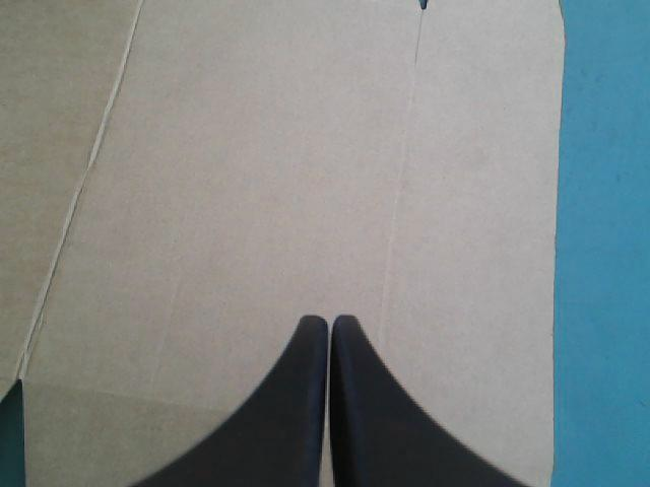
Question: Checking: how far is point (455, 466) from my camera right now?
Answer: Point (455, 466) sits about 64 millimetres away.

Question: Kindly provide the distance between point (170, 422) and point (180, 305).
Answer: Roughly 60 millimetres in a straight line.

Question: Quick one: point (560, 121) or point (110, 276), which is farther out from the camera?
Answer: It's point (560, 121).

